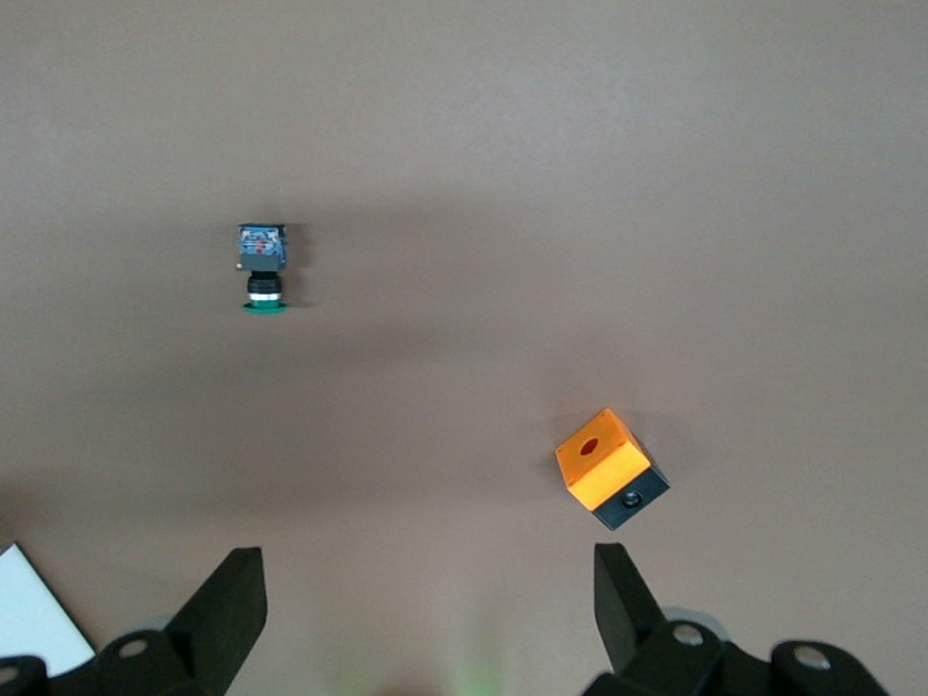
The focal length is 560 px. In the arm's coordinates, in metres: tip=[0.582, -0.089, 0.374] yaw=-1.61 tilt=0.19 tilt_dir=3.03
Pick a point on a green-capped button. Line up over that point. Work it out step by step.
Green-capped button: pixel (263, 264)
Spot straight below the gripper: (456, 292)
Offset right in the image ≈ -0.165 m
Offset up in the image ≈ 0.033 m
Image right, in the arm's axes = (cos(yaw), sin(yaw)) = (cos(-1.61), sin(-1.61)) = (-0.039, -0.999)
Image up, in the arm's axes = (-sin(yaw), cos(yaw)) = (0.999, -0.039)
Move = offset right × image right + offset up × image up = -0.165 × (-0.039, -0.999) + 0.033 × (0.999, -0.039) = (0.039, 0.164) m
Goal = tip + move = (0.582, -0.089) + (0.039, 0.164) = (0.621, 0.075) m
Length of the move = √(0.039² + 0.164²) = 0.169 m
Lined up before moving (within 0.02 m)? 0.169 ≥ 0.02, so no
